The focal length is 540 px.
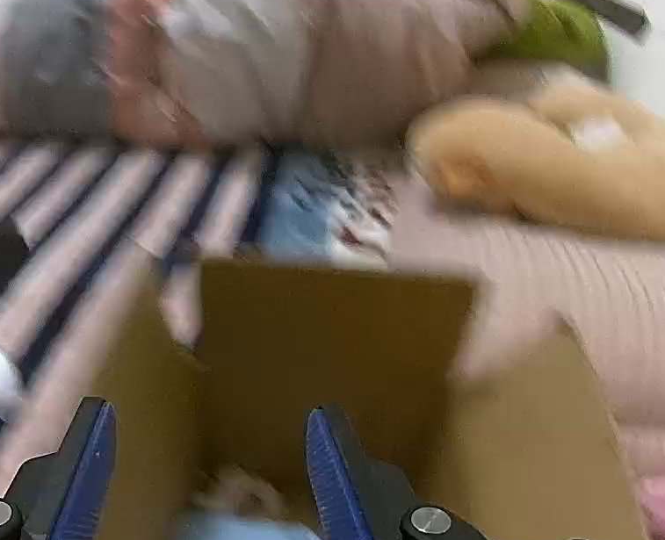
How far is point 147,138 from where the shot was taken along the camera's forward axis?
663 mm

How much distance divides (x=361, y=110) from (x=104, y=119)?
32.8 centimetres

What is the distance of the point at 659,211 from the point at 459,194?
0.676 ft

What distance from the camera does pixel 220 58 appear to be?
0.573 m

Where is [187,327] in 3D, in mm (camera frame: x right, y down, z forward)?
(-118, 47, 431)

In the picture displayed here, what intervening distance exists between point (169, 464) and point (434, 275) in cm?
15.3

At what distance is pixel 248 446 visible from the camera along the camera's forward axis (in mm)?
296

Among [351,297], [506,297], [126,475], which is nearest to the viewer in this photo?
[126,475]

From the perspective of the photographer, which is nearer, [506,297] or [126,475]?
[126,475]

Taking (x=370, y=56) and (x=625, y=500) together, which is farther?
(x=370, y=56)

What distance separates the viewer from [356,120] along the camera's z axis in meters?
0.674

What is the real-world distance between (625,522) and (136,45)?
659 millimetres

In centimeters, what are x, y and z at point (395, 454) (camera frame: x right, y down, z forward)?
(3.9, 10.2, 29.3)

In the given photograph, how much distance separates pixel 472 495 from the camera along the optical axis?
0.699ft

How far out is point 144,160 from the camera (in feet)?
2.141

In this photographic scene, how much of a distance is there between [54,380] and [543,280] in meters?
0.372

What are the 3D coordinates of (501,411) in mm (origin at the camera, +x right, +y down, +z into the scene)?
(78, 62, 231)

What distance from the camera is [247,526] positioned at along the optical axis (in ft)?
0.865

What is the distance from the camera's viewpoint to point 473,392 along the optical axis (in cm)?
25.2

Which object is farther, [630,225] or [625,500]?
[630,225]

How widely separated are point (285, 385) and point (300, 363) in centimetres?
1.7

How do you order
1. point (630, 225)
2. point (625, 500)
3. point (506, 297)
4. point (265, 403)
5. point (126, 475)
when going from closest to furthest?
point (625, 500) < point (126, 475) < point (265, 403) < point (506, 297) < point (630, 225)

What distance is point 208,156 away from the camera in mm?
679
